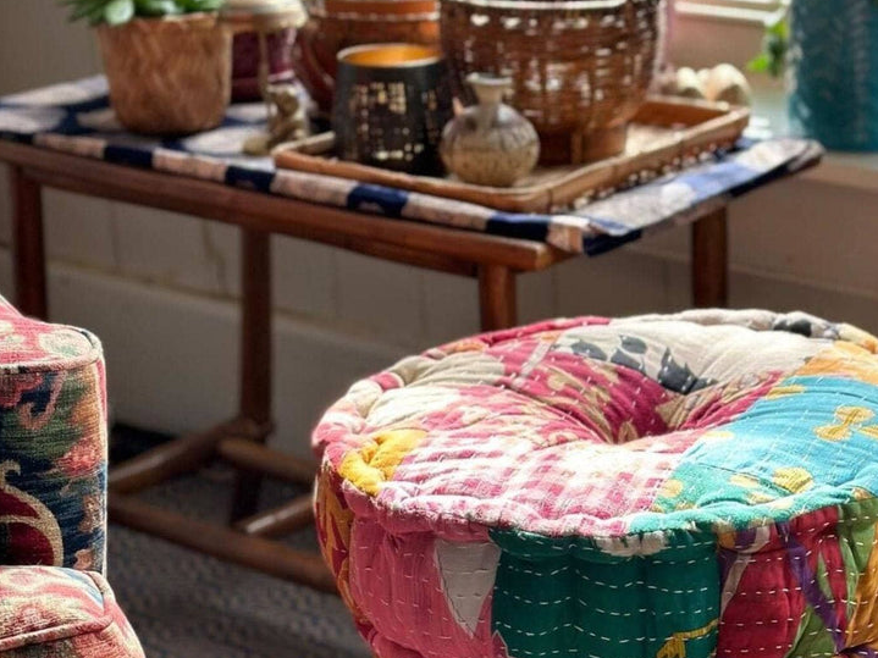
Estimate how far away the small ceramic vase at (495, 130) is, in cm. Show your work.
Edges: (489, 75), (489, 187)
Physical size ≈ 10.0 cm
Size in the image = 187 − 75 = 112 px
Focal length ≈ 1910 px
Distance from the camera = focal length × physical size / size in the image = 1910 × 10.0 / 112 = 170.5 cm
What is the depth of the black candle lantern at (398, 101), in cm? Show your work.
Edges: (391, 43), (391, 170)
Physical size ≈ 11.9 cm
Size in the image = 170 − 43 = 127 px
Distance from the camera = focal length × physical size / size in the image = 1910 × 11.9 / 127 = 179.0 cm
